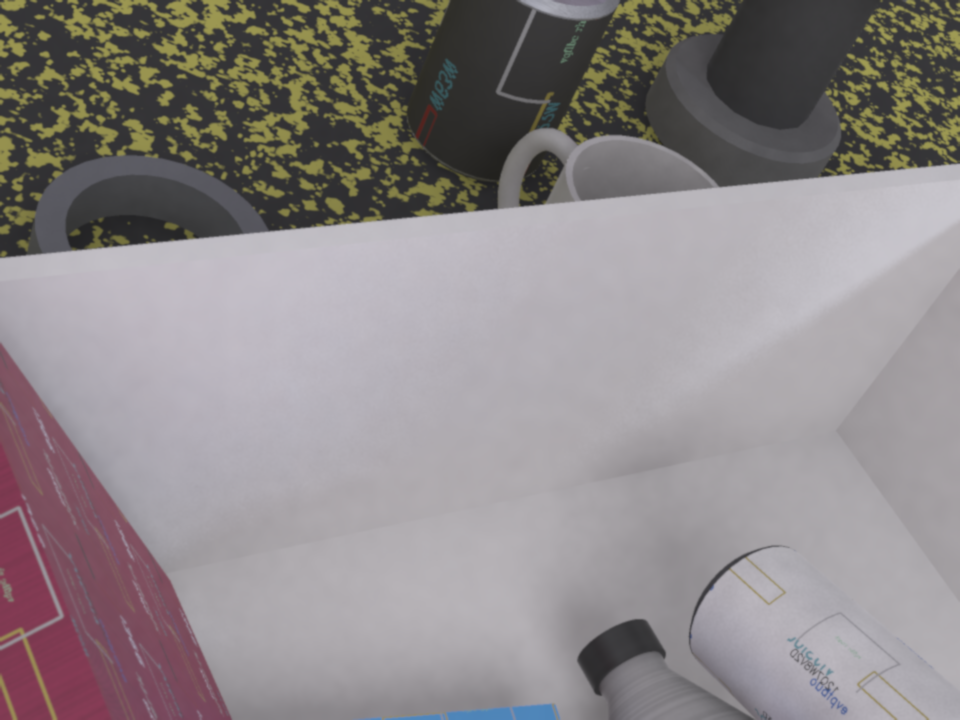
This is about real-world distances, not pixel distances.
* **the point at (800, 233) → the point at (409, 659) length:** 216 mm
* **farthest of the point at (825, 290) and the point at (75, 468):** the point at (825, 290)
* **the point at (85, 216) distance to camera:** 711 mm
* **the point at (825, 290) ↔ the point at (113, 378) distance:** 304 mm
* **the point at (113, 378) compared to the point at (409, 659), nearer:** the point at (113, 378)
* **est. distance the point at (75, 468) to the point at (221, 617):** 172 mm
